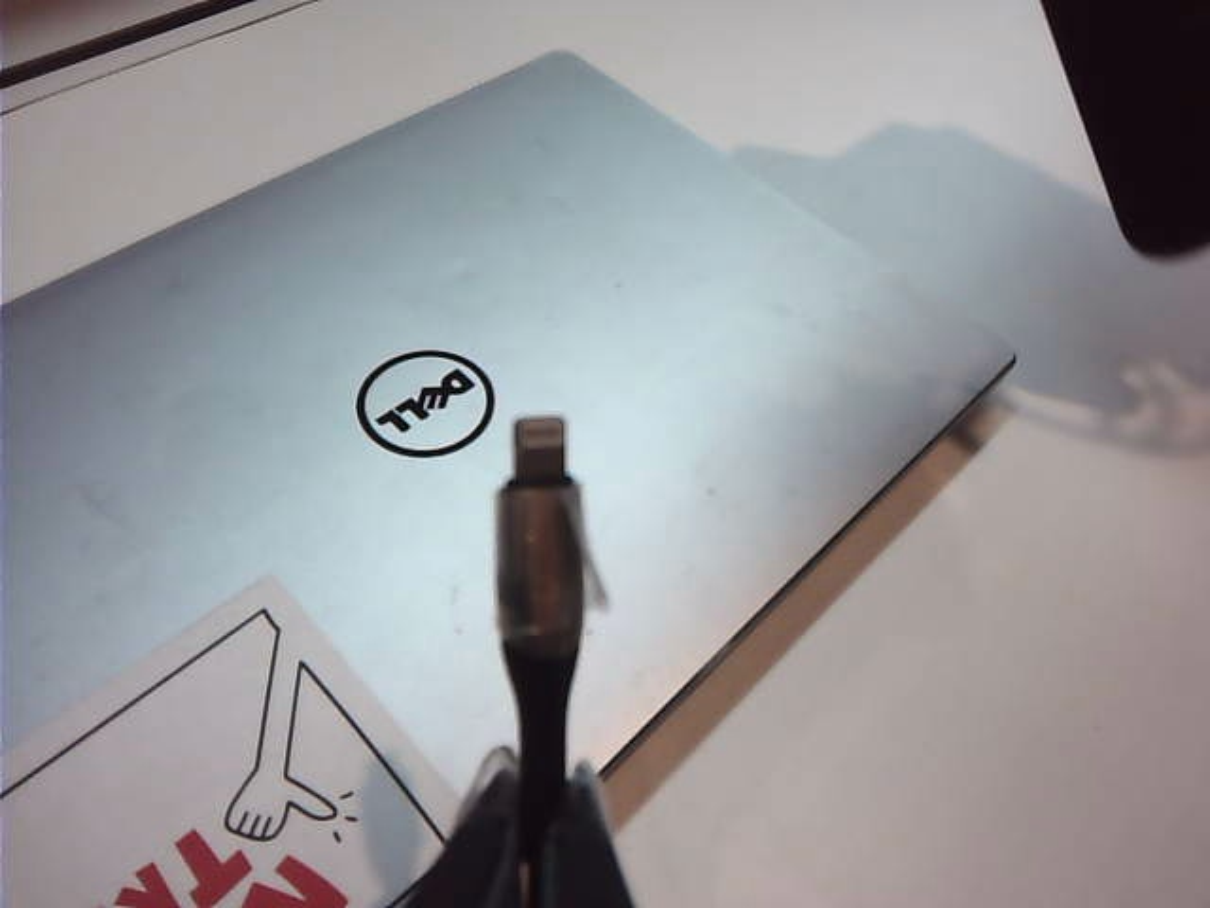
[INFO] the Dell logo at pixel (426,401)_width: 3.9cm
